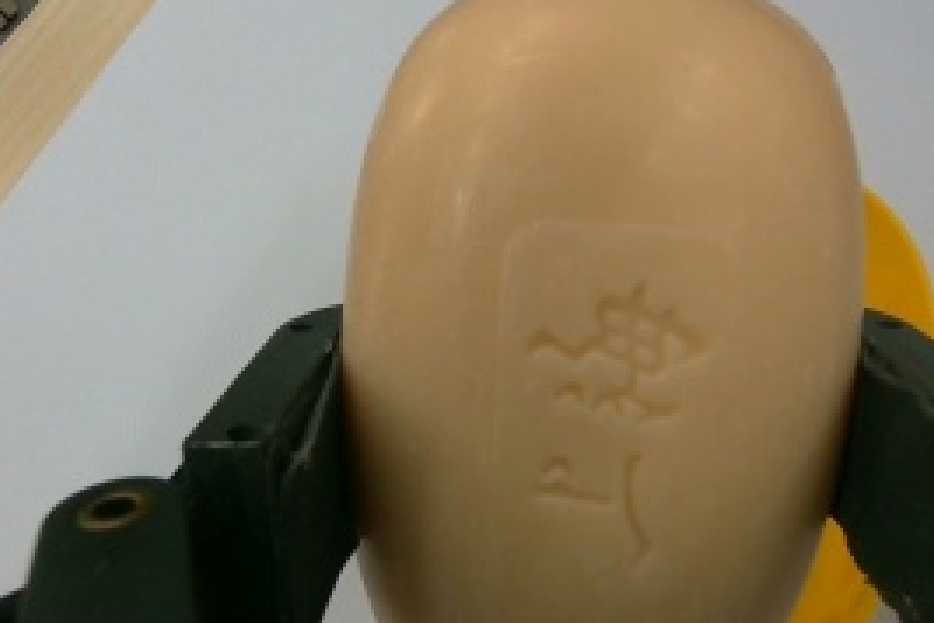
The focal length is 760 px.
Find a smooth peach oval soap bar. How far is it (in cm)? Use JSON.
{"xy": [603, 292], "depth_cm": 7.5}
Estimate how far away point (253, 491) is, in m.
0.069
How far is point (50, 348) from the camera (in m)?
0.251
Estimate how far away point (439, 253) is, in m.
0.076
